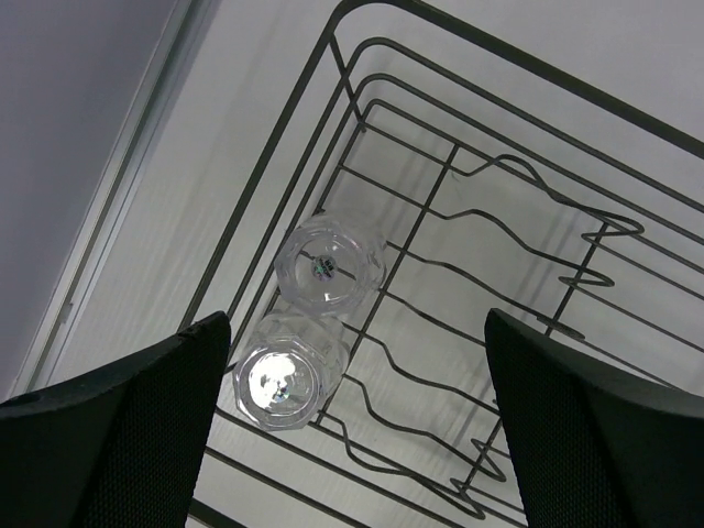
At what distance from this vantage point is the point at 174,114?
0.294m

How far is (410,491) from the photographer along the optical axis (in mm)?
310

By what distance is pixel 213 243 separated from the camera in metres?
0.300

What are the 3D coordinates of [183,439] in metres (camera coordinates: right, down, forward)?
(-0.046, 0.045, 0.111)

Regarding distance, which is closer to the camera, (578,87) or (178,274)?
(578,87)

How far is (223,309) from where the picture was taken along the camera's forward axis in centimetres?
30.2

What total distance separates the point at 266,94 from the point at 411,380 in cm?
22.2

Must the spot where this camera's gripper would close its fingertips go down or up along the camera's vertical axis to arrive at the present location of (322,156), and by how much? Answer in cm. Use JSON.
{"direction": "up", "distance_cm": 9.2}

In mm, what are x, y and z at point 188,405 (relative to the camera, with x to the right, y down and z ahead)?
(-45, 37, 114)

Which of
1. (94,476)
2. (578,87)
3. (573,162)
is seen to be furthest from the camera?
(573,162)

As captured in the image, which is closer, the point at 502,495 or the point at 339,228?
the point at 339,228

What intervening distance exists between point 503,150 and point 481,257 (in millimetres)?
74

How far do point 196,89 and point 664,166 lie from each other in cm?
32.4

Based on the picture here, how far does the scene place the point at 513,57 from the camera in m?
0.182

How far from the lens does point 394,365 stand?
30.2cm

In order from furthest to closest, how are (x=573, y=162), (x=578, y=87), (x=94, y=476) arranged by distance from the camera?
(x=573, y=162) → (x=578, y=87) → (x=94, y=476)

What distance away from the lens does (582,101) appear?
28.6cm

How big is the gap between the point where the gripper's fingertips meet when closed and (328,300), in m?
0.064

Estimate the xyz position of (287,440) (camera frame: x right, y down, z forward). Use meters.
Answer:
(-0.051, 0.126, 0.309)

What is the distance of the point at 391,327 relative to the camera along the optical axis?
30.1 cm

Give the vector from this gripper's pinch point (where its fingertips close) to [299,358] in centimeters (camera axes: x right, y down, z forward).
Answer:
(-2.8, 2.7, 6.6)

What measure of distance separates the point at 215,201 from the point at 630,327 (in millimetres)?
302

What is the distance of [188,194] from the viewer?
0.298 meters

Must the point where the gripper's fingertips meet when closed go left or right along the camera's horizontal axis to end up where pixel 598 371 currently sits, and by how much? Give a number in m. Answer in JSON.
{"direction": "right", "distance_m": 0.052}

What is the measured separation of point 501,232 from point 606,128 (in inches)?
3.90

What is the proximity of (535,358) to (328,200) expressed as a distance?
0.213 m

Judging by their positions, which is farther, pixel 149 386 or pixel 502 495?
pixel 502 495
